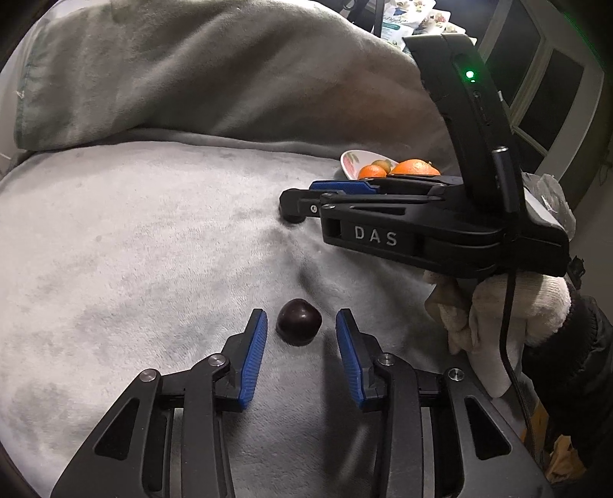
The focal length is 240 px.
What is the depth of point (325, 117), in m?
0.263
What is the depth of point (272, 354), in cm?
11.8
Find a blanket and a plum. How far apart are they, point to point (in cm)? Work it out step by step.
Blanket: pixel (134, 268), depth ≈ 11.9 cm
Plum: pixel (298, 322), depth ≈ 11.9 cm
Difference across the image ≈ 10.5 cm
Depth difference = 11.9 − 11.9 = 0.0 cm
Total distance = √(difference across the image² + depth difference²) = √(10.5² + 0.0²) = 10.5 cm
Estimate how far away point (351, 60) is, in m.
0.200
